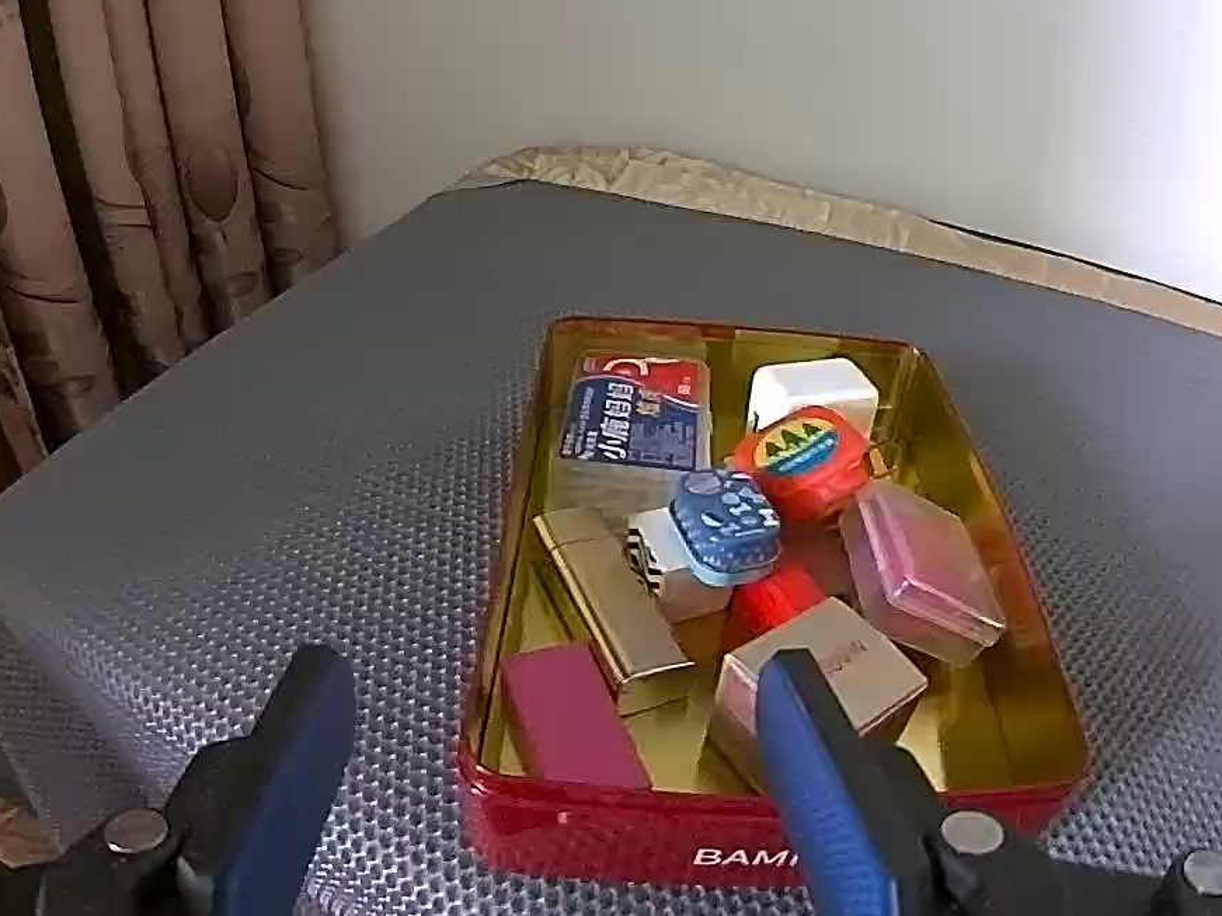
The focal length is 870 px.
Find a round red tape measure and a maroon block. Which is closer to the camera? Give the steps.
Round red tape measure: at (800, 462), depth ≈ 32.9 cm
Maroon block: at (575, 732), depth ≈ 26.1 cm
Compare the depths: 26.1 < 32.9
Answer: maroon block
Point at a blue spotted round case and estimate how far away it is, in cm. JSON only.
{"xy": [726, 525], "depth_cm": 28.9}
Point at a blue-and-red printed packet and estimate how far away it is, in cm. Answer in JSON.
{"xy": [634, 417], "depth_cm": 36.9}
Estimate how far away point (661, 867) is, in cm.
23.1
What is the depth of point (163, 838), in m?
0.071
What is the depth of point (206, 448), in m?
0.419
